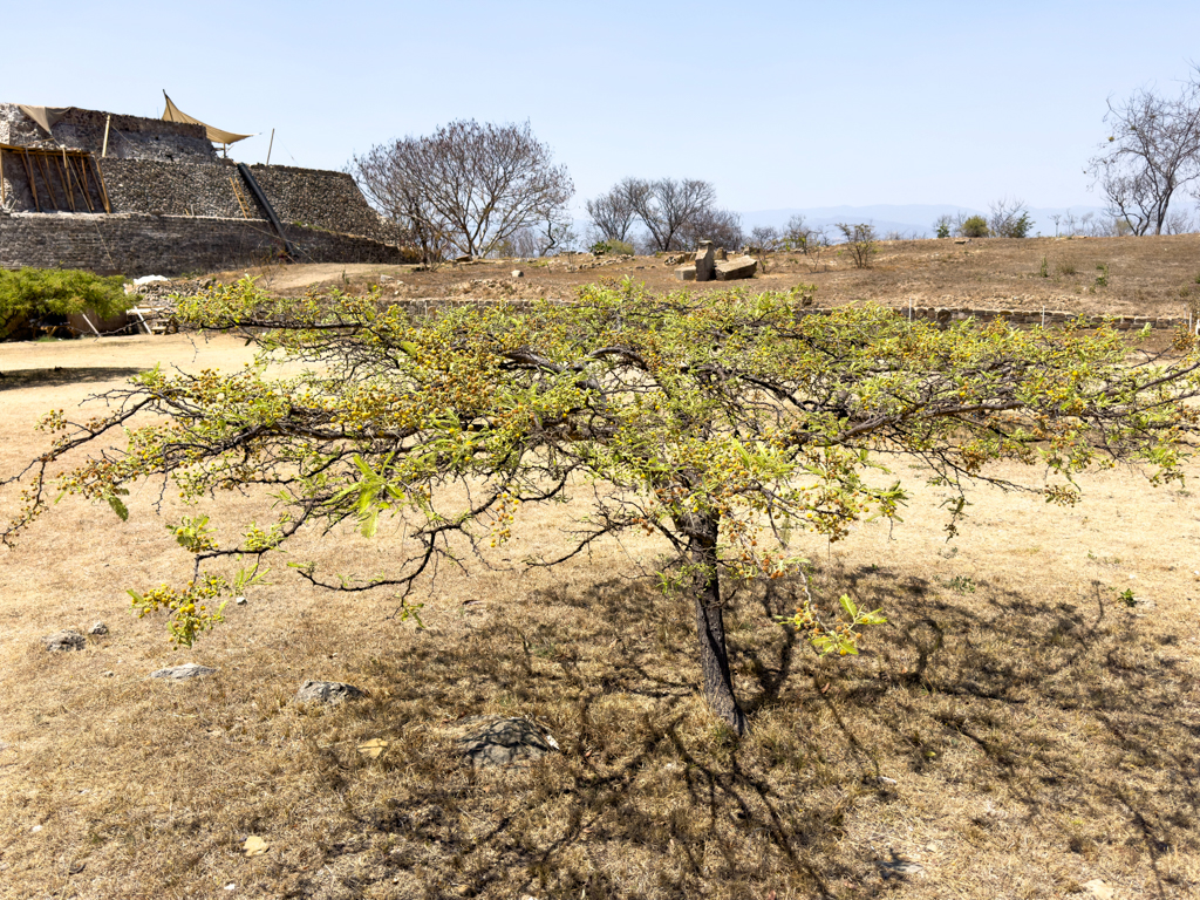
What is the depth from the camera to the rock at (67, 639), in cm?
564.1
